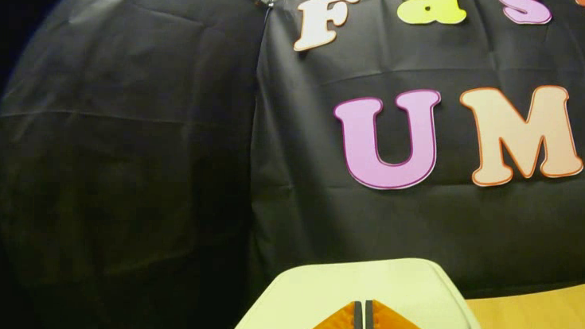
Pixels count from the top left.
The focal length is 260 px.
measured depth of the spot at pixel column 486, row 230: 495 mm
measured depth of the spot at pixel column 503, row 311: 287 mm
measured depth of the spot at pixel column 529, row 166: 433 mm
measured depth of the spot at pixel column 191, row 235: 706 mm
